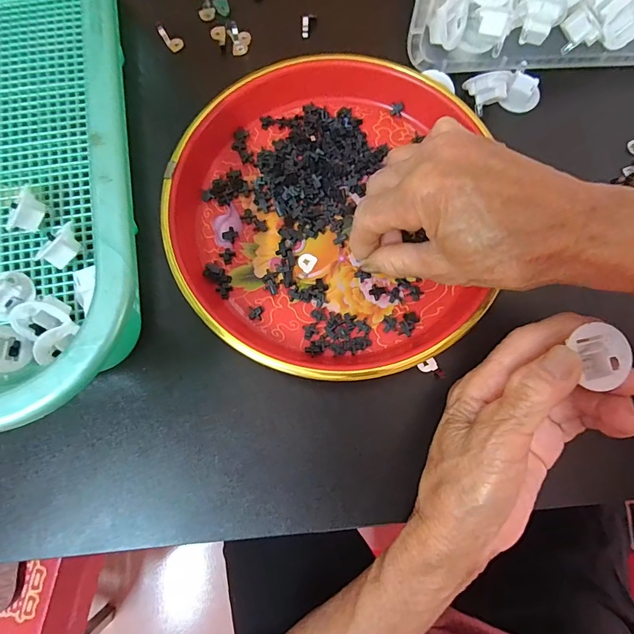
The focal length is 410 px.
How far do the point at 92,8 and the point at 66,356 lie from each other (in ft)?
0.564

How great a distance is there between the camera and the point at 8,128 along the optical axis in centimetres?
29.7

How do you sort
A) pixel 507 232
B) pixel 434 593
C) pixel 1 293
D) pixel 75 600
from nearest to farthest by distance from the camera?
pixel 507 232 → pixel 434 593 → pixel 1 293 → pixel 75 600

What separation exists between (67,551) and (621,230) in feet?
1.084

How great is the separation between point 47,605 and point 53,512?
20.45 inches

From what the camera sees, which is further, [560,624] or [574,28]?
[560,624]

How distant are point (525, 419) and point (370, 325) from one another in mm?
107

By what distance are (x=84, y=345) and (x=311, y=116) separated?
0.738 ft

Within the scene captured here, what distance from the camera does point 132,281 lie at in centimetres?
17.6

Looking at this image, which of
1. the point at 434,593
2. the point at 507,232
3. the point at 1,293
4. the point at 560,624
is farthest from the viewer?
the point at 560,624

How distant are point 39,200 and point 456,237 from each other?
27.3 centimetres

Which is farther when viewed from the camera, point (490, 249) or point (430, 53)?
point (430, 53)

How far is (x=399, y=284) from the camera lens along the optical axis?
0.271 meters

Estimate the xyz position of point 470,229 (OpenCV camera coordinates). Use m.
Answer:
(0.071, -0.041, 0.190)

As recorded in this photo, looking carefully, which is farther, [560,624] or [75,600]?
[75,600]

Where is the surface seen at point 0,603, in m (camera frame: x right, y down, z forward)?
(-0.325, 0.295, 0.420)

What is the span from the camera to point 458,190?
18.6 centimetres

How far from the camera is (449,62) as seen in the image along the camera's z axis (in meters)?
0.290

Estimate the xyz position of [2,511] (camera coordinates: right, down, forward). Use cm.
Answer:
(-18.5, 11.4, 24.1)

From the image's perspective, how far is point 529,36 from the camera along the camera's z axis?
11.31 inches

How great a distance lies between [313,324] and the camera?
26.4cm

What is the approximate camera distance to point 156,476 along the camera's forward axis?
0.258 meters

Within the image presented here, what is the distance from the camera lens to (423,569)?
21.3cm
